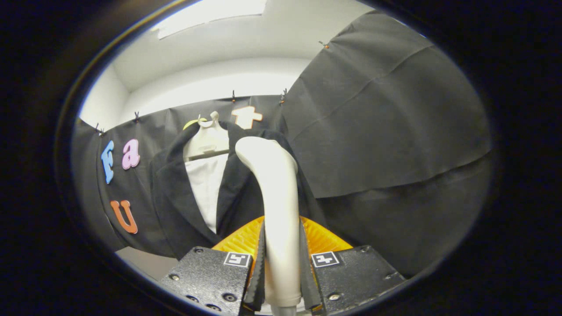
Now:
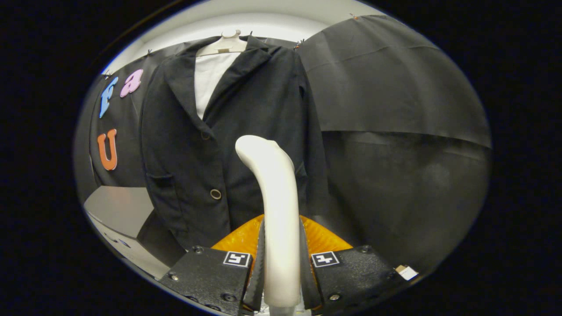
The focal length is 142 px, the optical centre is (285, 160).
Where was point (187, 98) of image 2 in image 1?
[196, 219]
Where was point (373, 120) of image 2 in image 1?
[373, 179]
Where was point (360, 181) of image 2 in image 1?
[374, 231]
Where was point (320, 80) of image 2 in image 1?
[312, 142]
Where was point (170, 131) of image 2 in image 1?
[195, 243]
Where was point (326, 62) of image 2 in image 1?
[312, 119]
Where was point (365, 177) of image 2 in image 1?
[377, 228]
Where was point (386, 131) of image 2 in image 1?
[387, 187]
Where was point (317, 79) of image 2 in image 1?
[309, 141]
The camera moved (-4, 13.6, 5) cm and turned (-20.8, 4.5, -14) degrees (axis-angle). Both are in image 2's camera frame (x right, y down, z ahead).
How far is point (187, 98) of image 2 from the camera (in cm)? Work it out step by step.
In image 1: (196, 219)
Lens distortion: too large to triangulate
Estimated depth ≈ 18.3 cm
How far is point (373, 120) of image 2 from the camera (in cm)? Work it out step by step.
In image 1: (373, 179)
Lens distortion: too large to triangulate
Estimated depth ≈ 38.6 cm
